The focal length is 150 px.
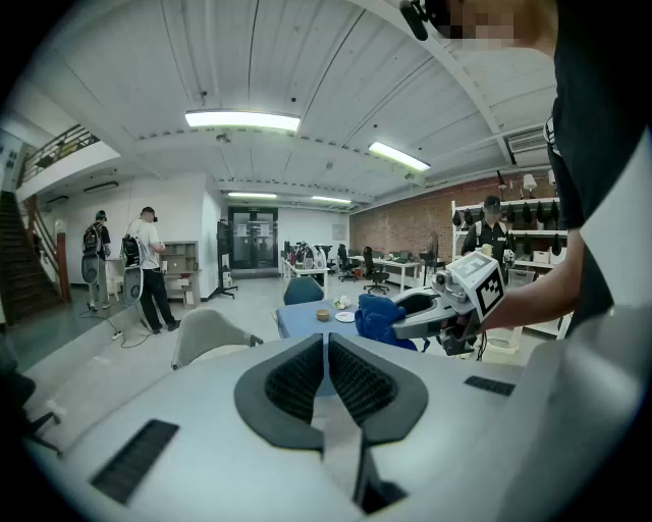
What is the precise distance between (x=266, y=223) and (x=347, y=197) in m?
3.09

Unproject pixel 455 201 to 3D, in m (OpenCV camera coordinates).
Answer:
(3.108, -1.365, 2.917)

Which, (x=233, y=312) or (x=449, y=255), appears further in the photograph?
(x=449, y=255)

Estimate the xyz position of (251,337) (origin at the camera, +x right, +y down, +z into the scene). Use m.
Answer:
(-0.482, 0.516, 0.879)

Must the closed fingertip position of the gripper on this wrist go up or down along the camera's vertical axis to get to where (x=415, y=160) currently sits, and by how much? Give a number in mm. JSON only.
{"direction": "up", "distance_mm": 1683}

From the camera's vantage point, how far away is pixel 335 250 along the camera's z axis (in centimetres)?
621.9

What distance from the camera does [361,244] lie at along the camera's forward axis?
20.146ft

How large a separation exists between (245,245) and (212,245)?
177.9 cm

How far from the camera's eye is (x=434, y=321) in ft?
0.58

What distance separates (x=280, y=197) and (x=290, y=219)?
3.027 ft

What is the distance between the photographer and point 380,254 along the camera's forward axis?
514.3cm

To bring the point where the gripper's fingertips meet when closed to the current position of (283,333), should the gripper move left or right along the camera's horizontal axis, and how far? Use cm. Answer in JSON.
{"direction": "left", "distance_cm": 30.7}

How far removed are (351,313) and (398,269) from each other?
3.82 metres

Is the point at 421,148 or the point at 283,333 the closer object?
the point at 283,333

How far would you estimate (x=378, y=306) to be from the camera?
207 millimetres

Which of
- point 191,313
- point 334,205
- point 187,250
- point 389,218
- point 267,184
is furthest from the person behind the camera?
point 334,205

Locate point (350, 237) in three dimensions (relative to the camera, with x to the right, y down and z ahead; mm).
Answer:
(1103, -937, 6636)

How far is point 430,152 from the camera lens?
2.30 m

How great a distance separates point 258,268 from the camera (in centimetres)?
548.0

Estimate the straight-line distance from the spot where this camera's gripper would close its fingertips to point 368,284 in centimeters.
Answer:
482.4

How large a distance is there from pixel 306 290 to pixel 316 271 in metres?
0.99

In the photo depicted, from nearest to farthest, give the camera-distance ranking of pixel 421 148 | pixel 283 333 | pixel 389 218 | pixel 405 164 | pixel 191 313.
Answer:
pixel 191 313, pixel 283 333, pixel 421 148, pixel 405 164, pixel 389 218

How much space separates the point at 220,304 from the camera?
9.449 feet

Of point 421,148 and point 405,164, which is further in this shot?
point 405,164

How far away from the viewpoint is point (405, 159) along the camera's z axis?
2.12m

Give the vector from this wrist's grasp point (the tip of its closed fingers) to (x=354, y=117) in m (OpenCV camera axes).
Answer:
(0.395, -2.056, 1.615)

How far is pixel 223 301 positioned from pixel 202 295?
1.682 feet
